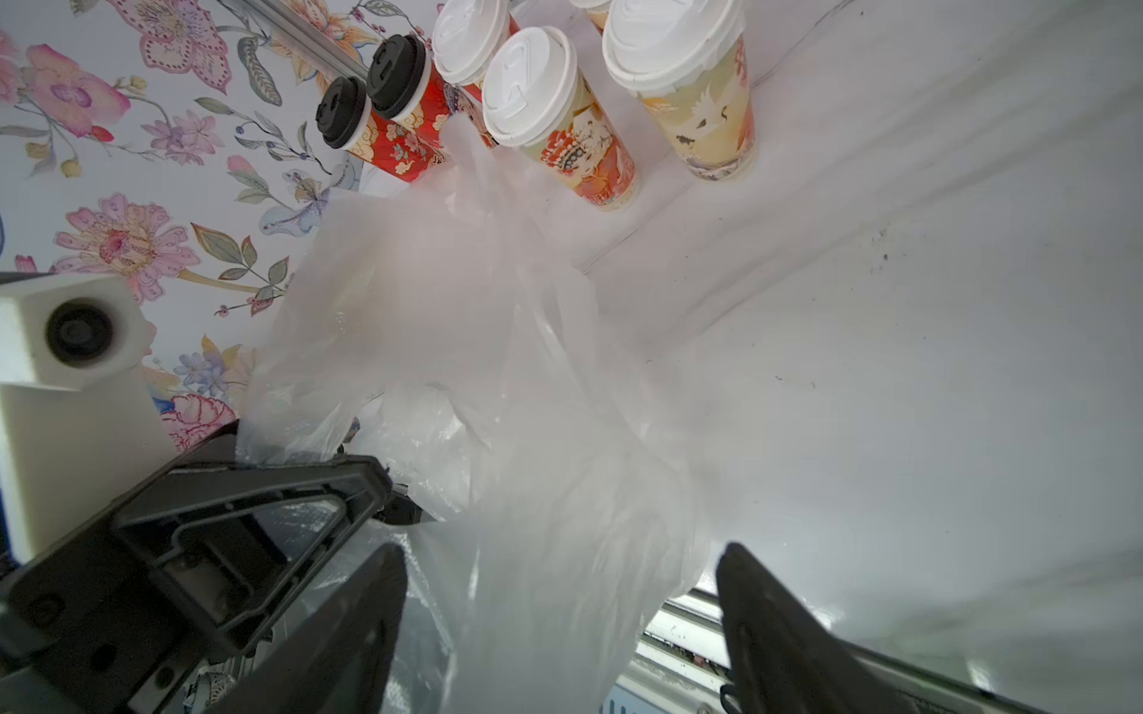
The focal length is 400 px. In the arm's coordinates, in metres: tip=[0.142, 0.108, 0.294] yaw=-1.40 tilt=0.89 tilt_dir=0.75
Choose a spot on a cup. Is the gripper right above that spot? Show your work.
Cup: at (673, 46)
Going straight down, the gripper lands at: (756, 487)
Offset right in the image: about 0.006 m, after correcting for the viewing angle (in raw pixels, the point is left of the landing spot)
Offset up in the image: about 0.247 m
Image right, in the arm's axes = (cos(yaw), sin(yaw)) = (cos(-1.40), sin(-1.40)) = (0.170, -0.985)
Image up, in the arm's axes = (-sin(yaw), cos(yaw)) = (0.985, 0.170)
Move = offset right * image right + offset up * image up = 0.006 * (0.170, -0.985) + 0.247 * (0.985, 0.170) = (0.244, 0.036) m
Goal = tip + move = (0.142, 0.108) + (0.244, 0.036) = (0.386, 0.144) m
Length of the move = sqrt(0.244^2 + 0.036^2) = 0.247 m
Lined up (within 0.02 m)? 0.247 >= 0.02, so no
